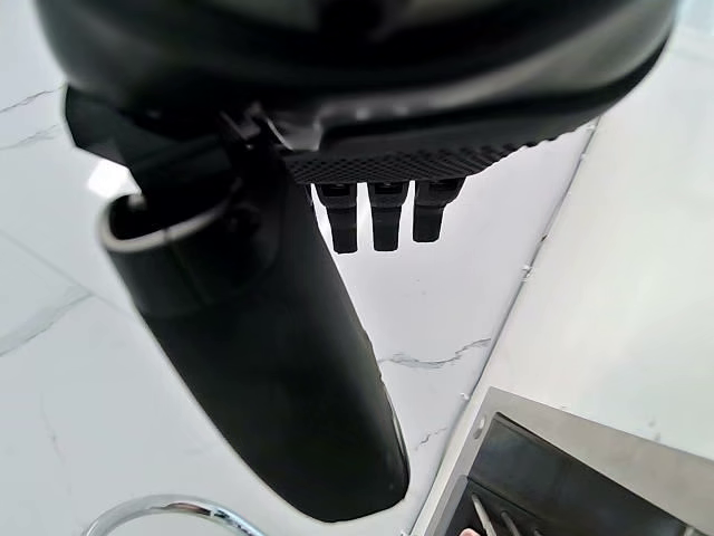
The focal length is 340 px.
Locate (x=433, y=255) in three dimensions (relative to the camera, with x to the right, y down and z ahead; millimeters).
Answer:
(119, -34, 562)

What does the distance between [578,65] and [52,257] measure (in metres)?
0.683

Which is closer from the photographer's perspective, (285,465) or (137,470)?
(285,465)

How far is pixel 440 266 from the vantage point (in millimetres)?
557

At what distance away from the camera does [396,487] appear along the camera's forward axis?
0.268 feet

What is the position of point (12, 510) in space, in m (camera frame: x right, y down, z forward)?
(-0.482, 0.324, 0.447)

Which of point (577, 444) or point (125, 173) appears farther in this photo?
point (125, 173)

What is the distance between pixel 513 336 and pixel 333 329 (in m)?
0.482

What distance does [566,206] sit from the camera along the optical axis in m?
0.509

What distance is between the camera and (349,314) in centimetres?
7.0

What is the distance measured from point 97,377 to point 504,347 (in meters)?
0.587

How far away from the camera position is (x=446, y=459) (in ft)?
1.591

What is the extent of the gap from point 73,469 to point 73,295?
24.5 cm

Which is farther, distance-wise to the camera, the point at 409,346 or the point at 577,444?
the point at 409,346

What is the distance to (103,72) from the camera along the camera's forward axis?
0.157ft

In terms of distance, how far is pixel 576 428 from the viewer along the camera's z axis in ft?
0.659

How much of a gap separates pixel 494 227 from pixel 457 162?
526mm

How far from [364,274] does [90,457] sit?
471 millimetres

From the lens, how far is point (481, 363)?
0.518m

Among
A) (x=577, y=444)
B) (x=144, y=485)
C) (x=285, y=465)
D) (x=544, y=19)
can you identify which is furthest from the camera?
(x=144, y=485)

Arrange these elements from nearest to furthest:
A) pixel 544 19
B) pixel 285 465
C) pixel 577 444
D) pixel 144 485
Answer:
pixel 544 19, pixel 285 465, pixel 577 444, pixel 144 485

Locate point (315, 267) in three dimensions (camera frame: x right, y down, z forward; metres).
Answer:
(-0.008, -0.001, 0.061)

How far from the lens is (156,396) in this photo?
48.7 cm
